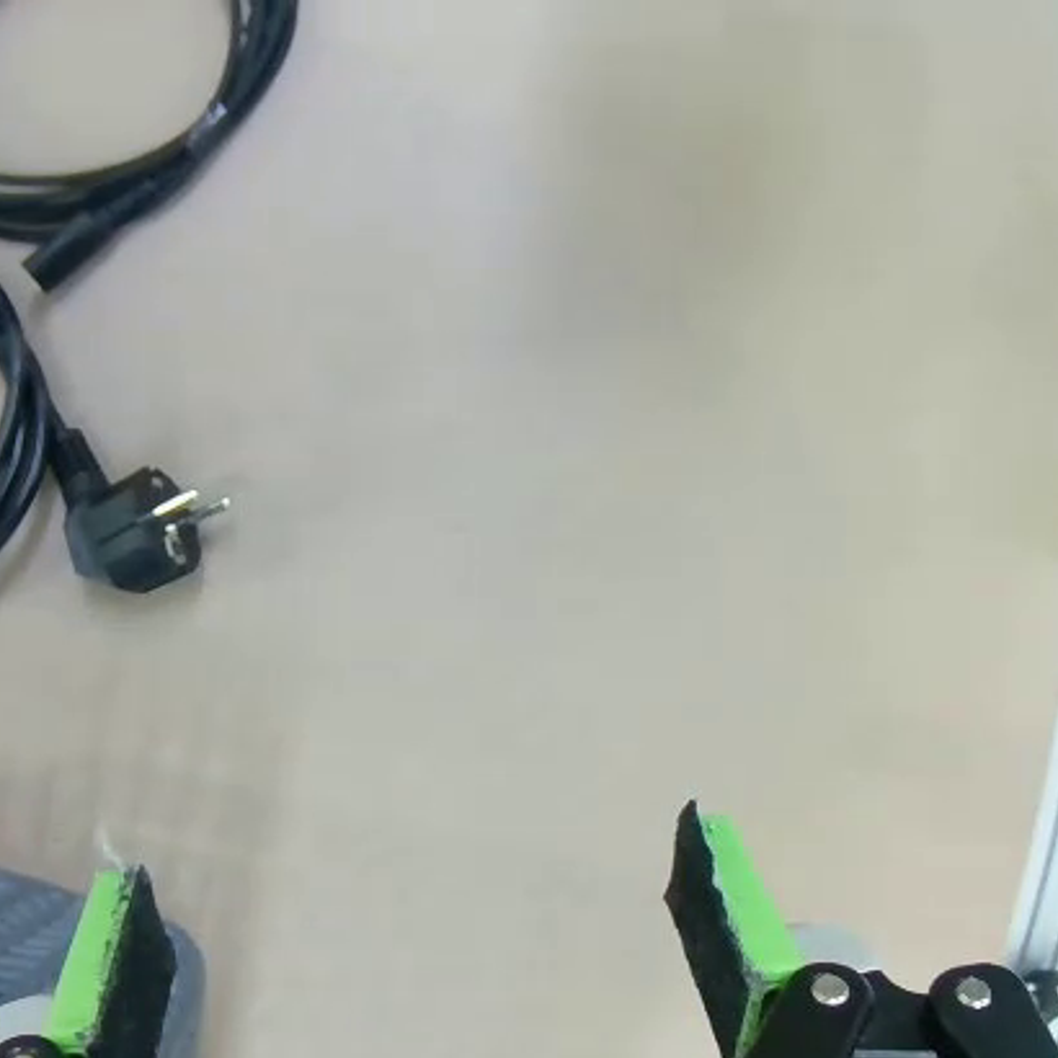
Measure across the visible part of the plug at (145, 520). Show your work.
Real size ≈ 3.9 cm
Opposite edges: (145, 470), (145, 592)
Apparent size = 592 - 470 = 122 px
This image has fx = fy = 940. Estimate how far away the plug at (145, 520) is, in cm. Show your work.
Depth = focal length × real size / apparent size = 940 × 3.9 / 122 = 30.0 cm
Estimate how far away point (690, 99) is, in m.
0.32
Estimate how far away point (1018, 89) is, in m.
0.32
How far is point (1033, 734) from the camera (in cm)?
32.4
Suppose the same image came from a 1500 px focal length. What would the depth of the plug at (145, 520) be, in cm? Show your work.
Depth = focal length × real size / apparent size = 1500 × 3.9 / 122 = 48.0 cm
